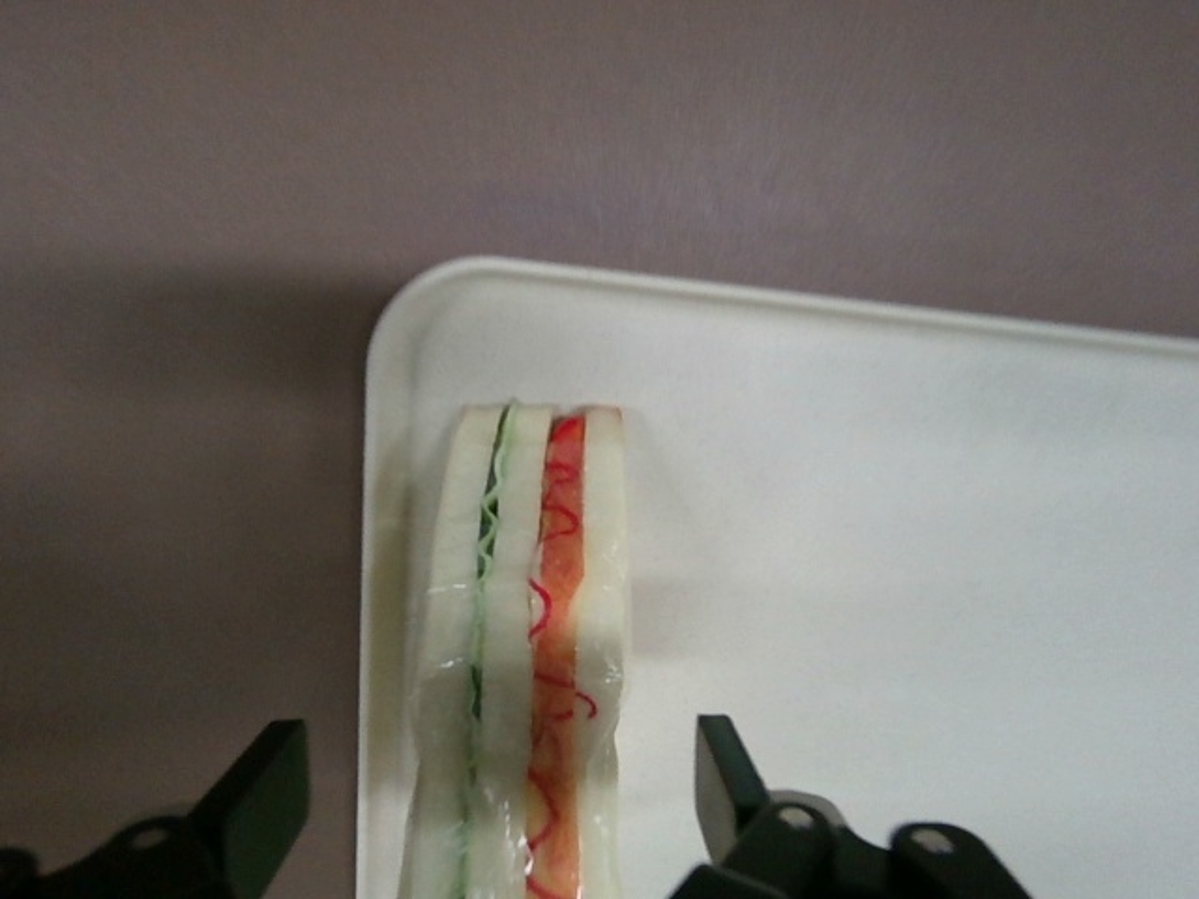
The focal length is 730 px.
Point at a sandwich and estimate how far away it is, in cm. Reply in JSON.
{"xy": [525, 656], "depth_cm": 15.9}
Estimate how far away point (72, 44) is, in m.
0.189
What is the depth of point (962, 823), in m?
0.270
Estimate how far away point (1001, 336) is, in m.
0.226
